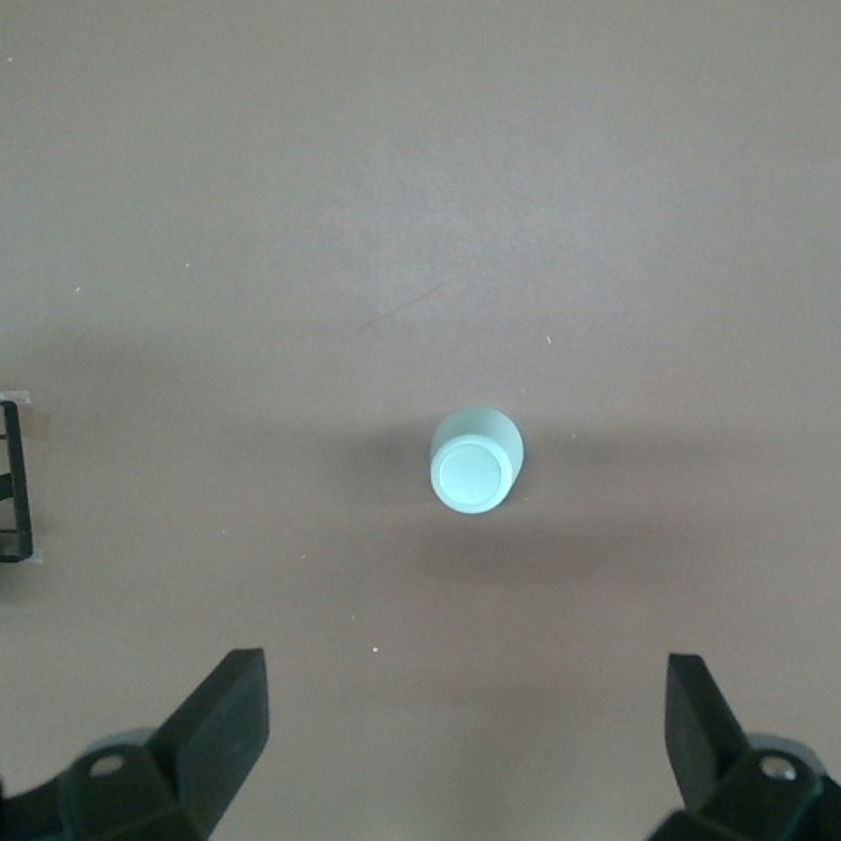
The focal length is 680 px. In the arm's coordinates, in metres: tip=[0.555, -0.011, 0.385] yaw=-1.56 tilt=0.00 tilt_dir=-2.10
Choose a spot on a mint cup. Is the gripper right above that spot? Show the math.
Mint cup: at (477, 459)
Where the gripper would land: (497, 458)
Gap right in the image ≈ -0.014 m
Gap up in the image ≈ 0.000 m
Image right, in the arm's axes = (cos(yaw), sin(yaw)) = (cos(-1.56), sin(-1.56)) = (0.011, -1.000)
Image up, in the arm's axes = (-sin(yaw), cos(yaw)) = (1.000, 0.011)
Move = gap right × image right + gap up × image up = -0.014 × (0.011, -1.000) + 0.000 × (1.000, 0.011) = (0.000, 0.014) m
Target = tip + move = (0.555, -0.011) + (0.000, 0.014) = (0.555, 0.003) m
Length of the move = √(0.000² + 0.014²) = 0.014 m
Lined up (within 0.02 m)? 0.014 < 0.02, so yes
